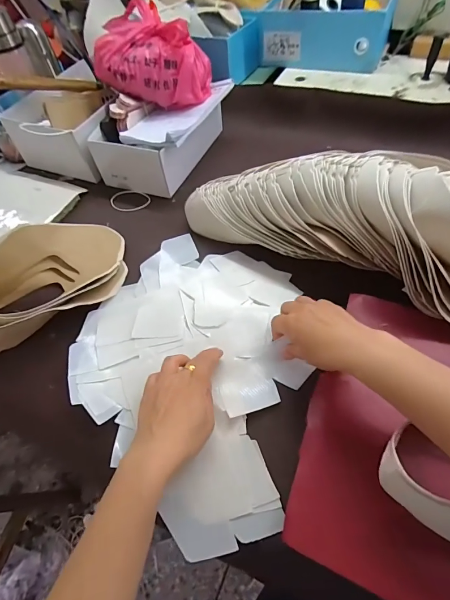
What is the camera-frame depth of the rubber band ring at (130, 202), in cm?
63.6
